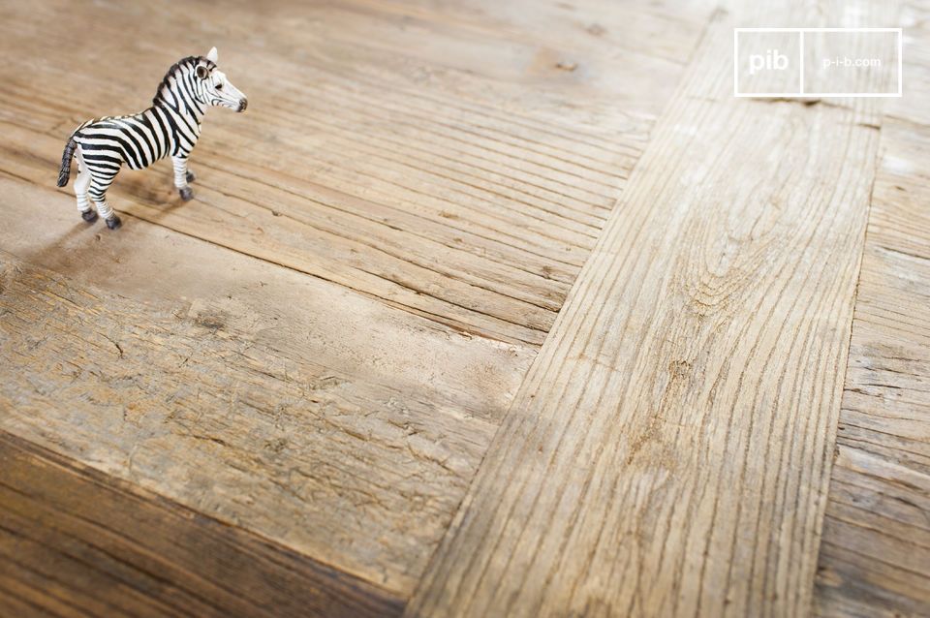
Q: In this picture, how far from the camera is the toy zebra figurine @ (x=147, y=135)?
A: 35.4 cm
